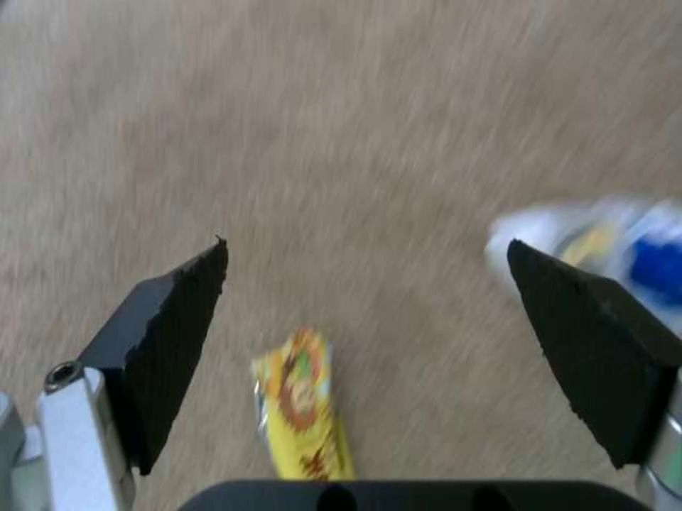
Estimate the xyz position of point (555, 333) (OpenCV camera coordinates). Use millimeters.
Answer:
(61, 17, 98)

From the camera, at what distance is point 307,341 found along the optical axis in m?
0.248

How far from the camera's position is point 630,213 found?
0.257 metres

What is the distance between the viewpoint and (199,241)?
1.005 feet

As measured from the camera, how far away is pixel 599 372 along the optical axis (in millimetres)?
83

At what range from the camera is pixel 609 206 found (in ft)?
0.854

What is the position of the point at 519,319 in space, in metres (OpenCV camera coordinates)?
(0.129, 0.035, 0.250)

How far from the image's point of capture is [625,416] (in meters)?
0.076

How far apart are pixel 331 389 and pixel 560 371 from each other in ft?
0.595

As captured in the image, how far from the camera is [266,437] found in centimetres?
25.3

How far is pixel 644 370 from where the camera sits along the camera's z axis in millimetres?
71

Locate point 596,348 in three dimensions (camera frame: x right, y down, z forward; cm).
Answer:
(6.2, 1.7, 8.3)

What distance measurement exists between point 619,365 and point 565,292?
0.020m

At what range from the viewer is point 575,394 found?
0.091 meters
